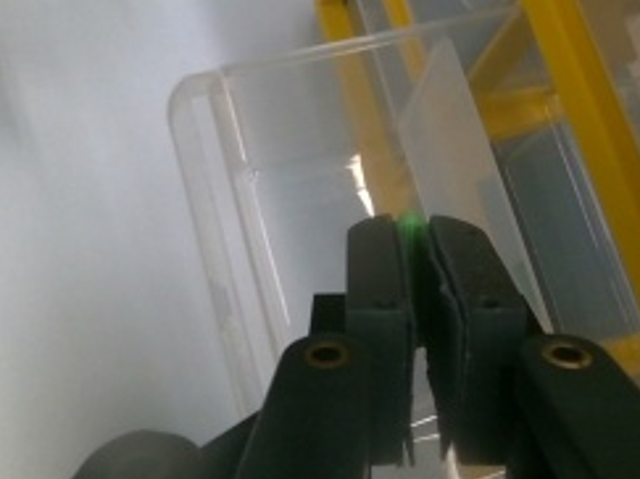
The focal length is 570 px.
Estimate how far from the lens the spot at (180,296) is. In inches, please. 13.0 inches
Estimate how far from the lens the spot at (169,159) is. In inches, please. 13.6 inches
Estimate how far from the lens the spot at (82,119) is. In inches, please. 13.6 inches
